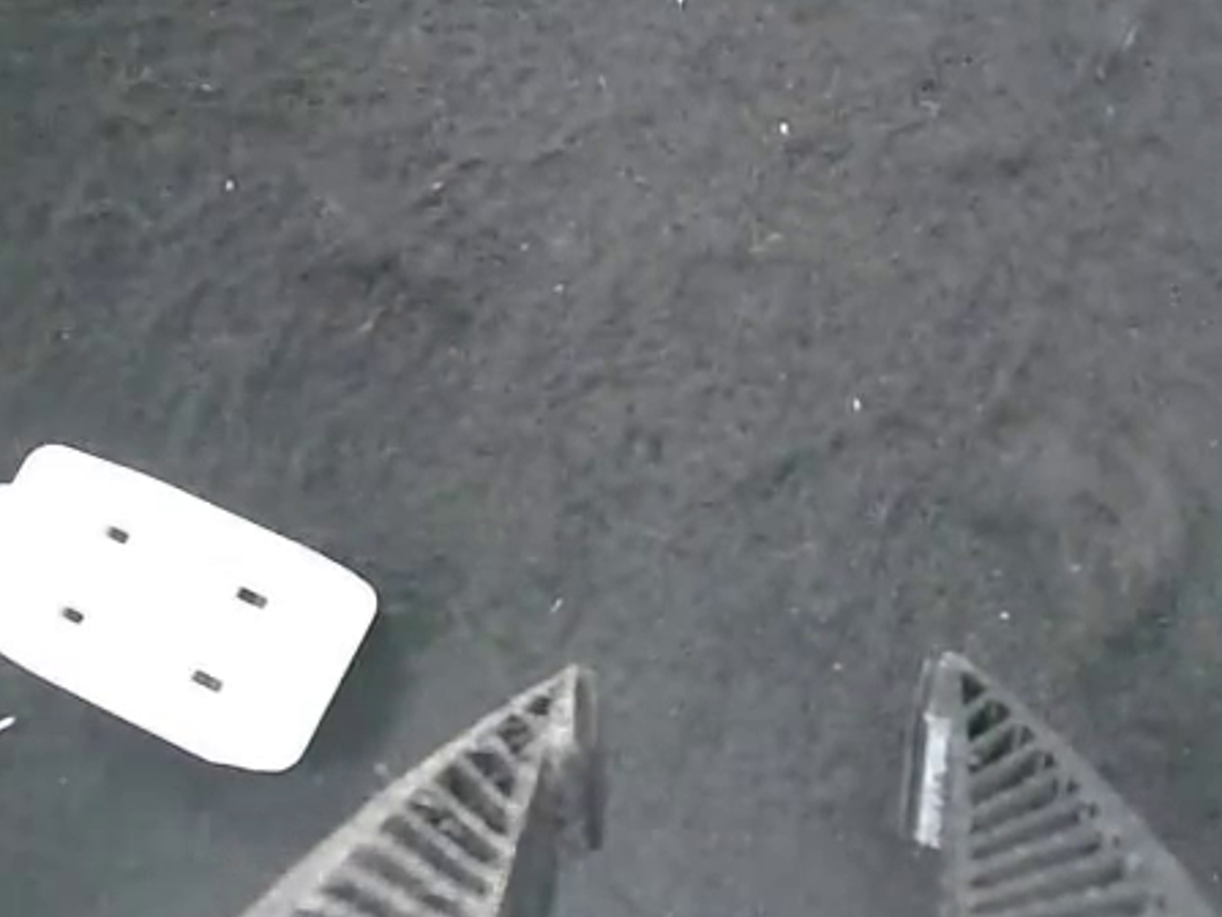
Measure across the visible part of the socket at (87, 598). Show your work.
True size ≈ 3.0 cm
Endpoints: (46, 681), (149, 476)
Size in the image = √((149 - 46)² + (681 - 476)²) = 229 px
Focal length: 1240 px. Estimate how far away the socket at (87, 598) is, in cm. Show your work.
Distance from the camera = focal length · true size / size in the image = 1240 · 3.0 / 229 = 16.2 cm
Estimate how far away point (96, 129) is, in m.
0.196
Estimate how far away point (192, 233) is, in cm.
19.2
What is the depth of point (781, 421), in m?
0.185
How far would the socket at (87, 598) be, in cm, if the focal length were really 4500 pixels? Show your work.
Distance from the camera = focal length · true size / size in the image = 4500 · 3.0 / 229 = 59.0 cm
